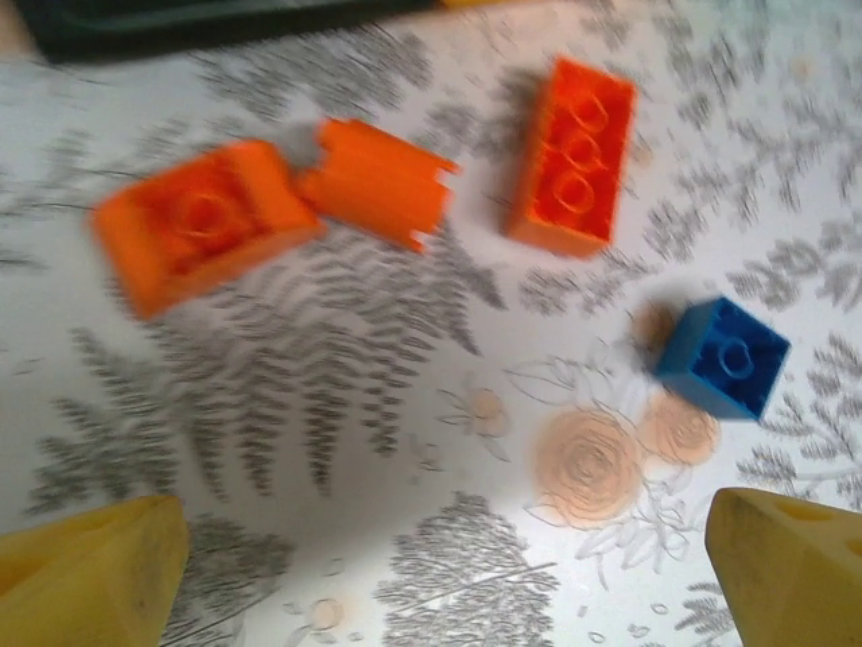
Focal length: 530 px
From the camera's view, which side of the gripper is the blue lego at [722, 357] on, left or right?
right

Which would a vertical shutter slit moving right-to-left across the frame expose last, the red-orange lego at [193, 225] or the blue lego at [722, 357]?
the red-orange lego

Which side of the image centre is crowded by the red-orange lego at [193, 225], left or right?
left

